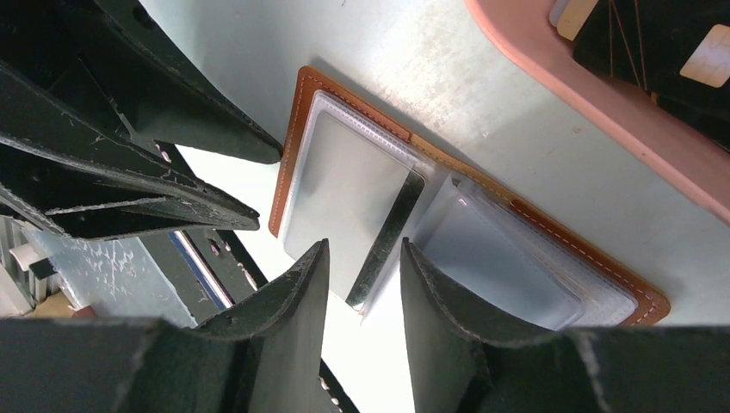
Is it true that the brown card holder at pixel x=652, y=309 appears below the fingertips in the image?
Yes.
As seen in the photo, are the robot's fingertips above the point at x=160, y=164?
No.
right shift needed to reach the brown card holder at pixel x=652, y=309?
yes
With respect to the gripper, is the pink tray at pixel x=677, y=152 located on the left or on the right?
Going by the photo, right.
